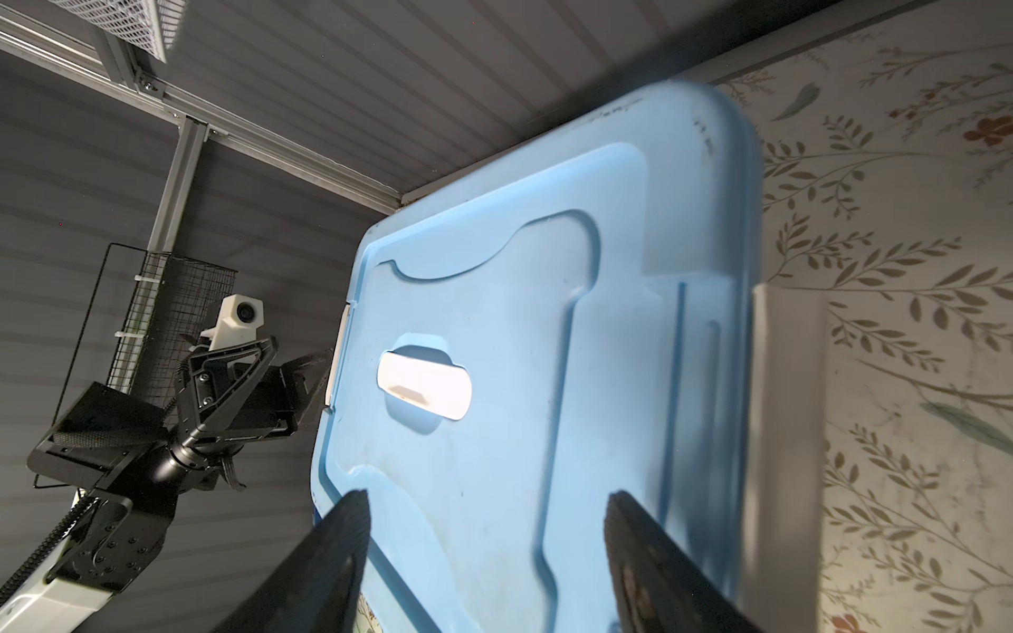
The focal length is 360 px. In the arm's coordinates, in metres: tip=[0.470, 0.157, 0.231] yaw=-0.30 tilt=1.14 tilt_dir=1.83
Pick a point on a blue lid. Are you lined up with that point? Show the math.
Blue lid: at (564, 275)
Going straight down, the gripper lands at: (573, 502)
Gap right in the image ~ 0.008 m (as if seen from straight overhead; perspective puts the point's pixel left of the landing spot)
Gap up in the image ~ 0.075 m
Image right, in the arm's axes = (cos(yaw), sin(yaw)) = (cos(-0.30), sin(-0.30)) = (0.955, -0.296)
Image up, in the arm's axes = (-sin(yaw), cos(yaw)) = (0.296, 0.955)
Move = gap right * image right + gap up * image up = 0.008 * (0.955, -0.296) + 0.075 * (0.296, 0.955) = (0.030, 0.069) m
New position = tip + move = (0.470, 0.157) + (0.030, 0.069) = (0.500, 0.226) m
Distance to move = sqrt(0.030**2 + 0.069**2) = 0.075 m
Lined up (within 0.02 m)? 0.075 >= 0.02, so no
